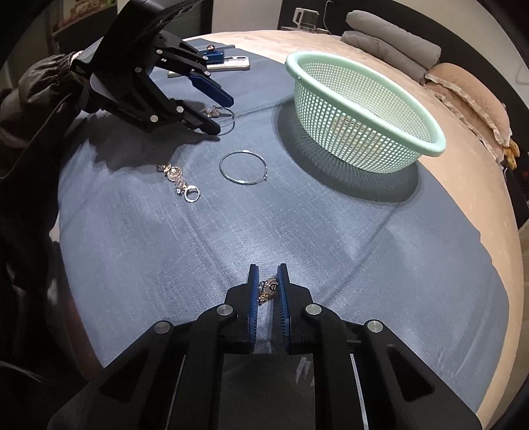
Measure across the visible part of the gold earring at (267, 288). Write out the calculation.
Physical size ≈ 1.6 cm
Endpoints: (266, 302), (269, 278)
Size in the image = √((269 - 266)² + (302 - 278)²) = 24 px
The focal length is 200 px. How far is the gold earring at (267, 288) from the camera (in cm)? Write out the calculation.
Depth = focal length · physical size / size in the image = 200 · 1.6 / 24 = 13.3 cm
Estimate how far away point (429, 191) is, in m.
0.202
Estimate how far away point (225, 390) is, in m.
0.093
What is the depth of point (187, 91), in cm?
24.6
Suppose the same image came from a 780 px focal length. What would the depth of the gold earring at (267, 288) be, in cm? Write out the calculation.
Depth = focal length · physical size / size in the image = 780 · 1.6 / 24 = 52.0 cm
